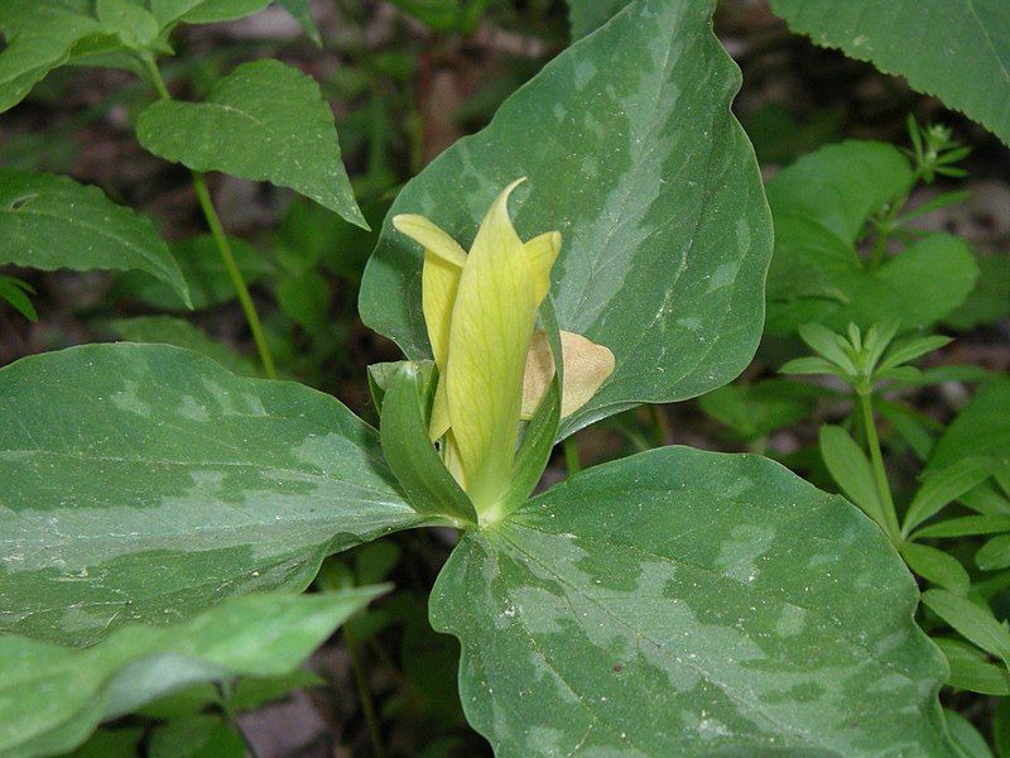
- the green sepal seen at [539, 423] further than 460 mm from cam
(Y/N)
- N
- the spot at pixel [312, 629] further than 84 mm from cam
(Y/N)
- Y
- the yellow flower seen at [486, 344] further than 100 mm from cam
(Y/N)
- Y
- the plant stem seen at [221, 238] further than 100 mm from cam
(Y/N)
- Y
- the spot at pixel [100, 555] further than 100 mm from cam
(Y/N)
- Y
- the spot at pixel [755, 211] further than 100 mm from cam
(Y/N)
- Y
